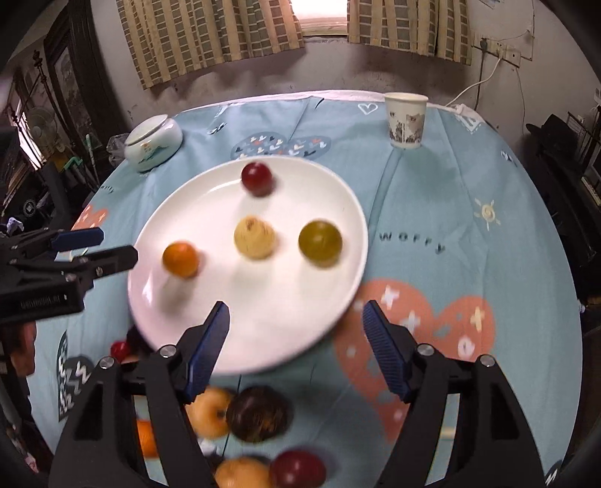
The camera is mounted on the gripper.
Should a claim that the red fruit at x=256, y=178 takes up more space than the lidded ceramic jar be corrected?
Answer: yes
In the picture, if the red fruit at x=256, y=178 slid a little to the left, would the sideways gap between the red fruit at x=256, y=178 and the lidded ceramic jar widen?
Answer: no
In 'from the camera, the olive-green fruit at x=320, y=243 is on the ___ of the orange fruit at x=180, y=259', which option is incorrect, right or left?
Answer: left
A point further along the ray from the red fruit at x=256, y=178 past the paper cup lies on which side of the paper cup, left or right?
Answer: right
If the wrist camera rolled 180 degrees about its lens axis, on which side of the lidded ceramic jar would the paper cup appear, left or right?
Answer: left
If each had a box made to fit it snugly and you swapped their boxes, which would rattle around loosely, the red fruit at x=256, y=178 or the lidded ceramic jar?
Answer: the red fruit
